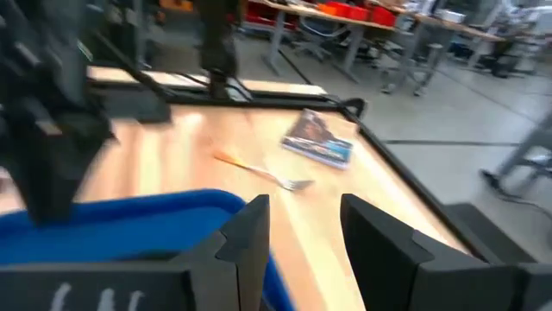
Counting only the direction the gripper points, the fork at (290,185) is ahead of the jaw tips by 37.2 centimeters.
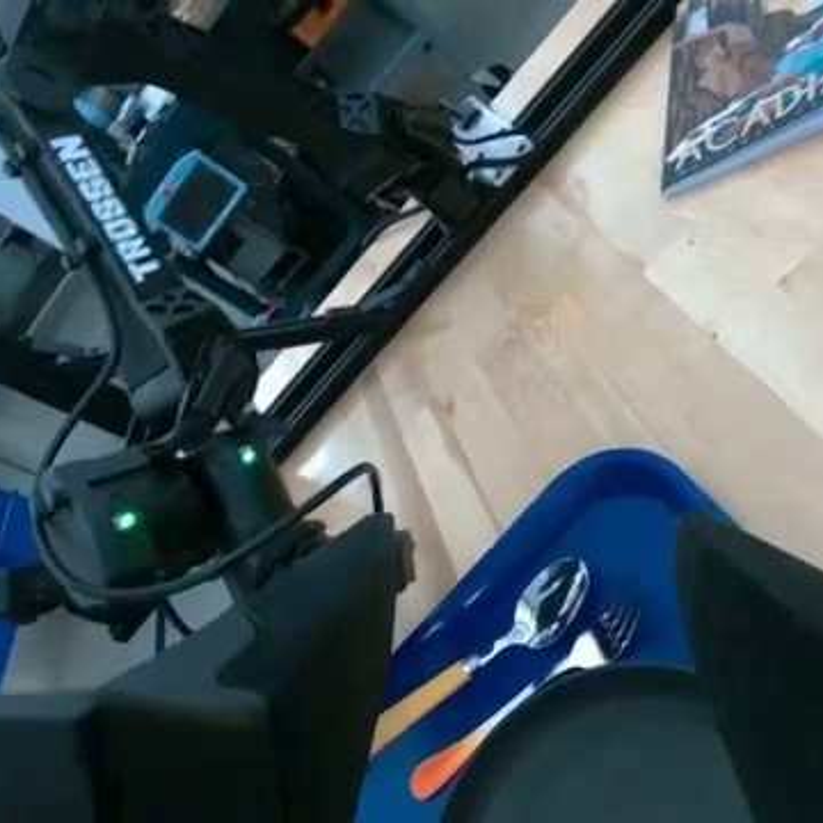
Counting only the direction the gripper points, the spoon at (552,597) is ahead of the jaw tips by 28.0 centimeters.
